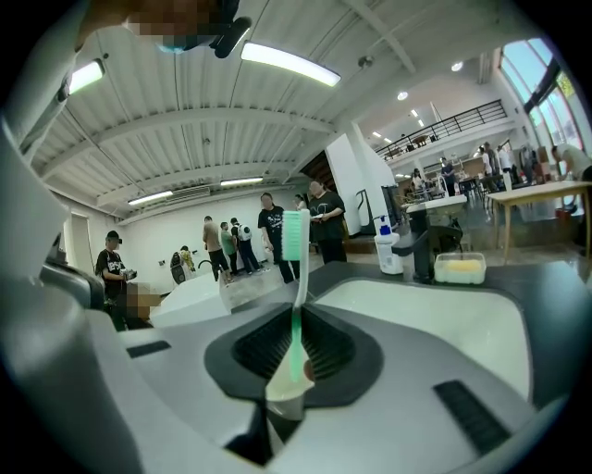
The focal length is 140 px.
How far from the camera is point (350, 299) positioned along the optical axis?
11.84 inches

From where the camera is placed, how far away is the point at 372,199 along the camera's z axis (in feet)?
7.20

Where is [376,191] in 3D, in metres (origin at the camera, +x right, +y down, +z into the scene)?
(1.330, -0.736, 2.098)

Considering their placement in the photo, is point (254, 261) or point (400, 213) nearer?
point (400, 213)

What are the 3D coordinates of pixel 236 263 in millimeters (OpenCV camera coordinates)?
(-1740, 818, 3814)

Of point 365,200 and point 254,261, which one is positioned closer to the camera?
point 365,200

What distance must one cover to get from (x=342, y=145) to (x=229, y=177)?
290.0cm

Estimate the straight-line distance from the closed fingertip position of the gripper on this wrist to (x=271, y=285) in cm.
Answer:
264.5

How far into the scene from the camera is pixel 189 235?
3.52m

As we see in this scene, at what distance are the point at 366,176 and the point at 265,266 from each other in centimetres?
338.8

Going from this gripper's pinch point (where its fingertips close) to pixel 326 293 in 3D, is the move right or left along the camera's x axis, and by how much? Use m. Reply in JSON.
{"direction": "right", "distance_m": 0.088}

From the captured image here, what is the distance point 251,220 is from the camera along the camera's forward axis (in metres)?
4.29

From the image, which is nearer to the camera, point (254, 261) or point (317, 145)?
point (317, 145)

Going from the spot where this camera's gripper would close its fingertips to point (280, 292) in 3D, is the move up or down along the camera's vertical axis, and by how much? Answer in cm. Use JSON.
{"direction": "down", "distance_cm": 13.3}

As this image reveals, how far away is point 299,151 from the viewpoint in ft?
10.36

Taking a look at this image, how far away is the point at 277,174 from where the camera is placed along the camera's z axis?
3.98 meters

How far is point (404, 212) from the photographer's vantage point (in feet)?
8.65

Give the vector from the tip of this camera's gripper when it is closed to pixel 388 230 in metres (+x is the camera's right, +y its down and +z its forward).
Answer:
(0.252, -0.066, 0.224)

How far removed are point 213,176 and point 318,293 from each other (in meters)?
3.48

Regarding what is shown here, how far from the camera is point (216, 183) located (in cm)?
330.6

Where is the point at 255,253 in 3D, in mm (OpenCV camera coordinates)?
(-1298, 577, 4329)

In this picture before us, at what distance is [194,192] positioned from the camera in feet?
10.41

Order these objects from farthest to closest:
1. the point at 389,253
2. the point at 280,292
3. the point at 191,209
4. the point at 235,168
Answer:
the point at 191,209
the point at 235,168
the point at 280,292
the point at 389,253

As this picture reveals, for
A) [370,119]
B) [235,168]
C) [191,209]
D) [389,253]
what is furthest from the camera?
[191,209]

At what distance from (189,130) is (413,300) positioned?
9.101 feet

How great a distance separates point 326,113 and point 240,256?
4016 mm

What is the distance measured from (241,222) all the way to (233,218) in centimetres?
45.7
